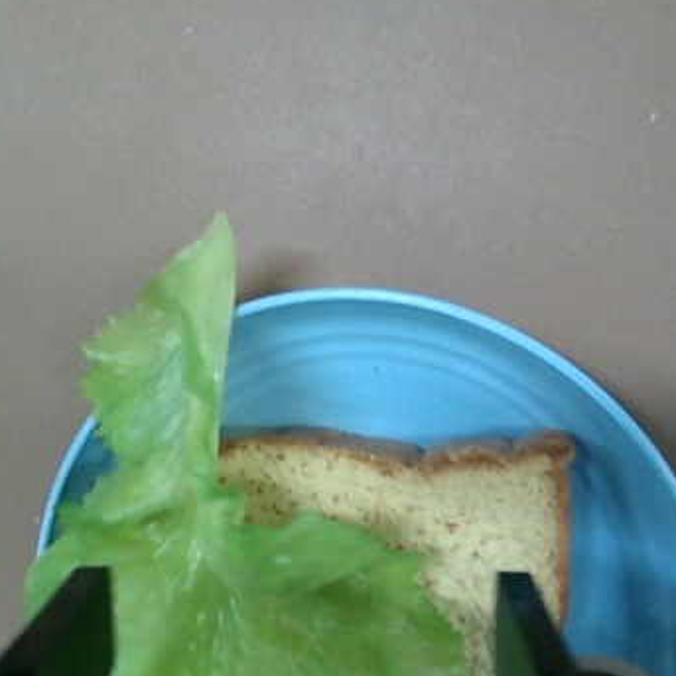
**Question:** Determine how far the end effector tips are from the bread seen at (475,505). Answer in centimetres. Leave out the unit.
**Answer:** 6.1

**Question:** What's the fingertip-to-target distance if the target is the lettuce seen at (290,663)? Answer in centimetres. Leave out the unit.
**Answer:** 5.7

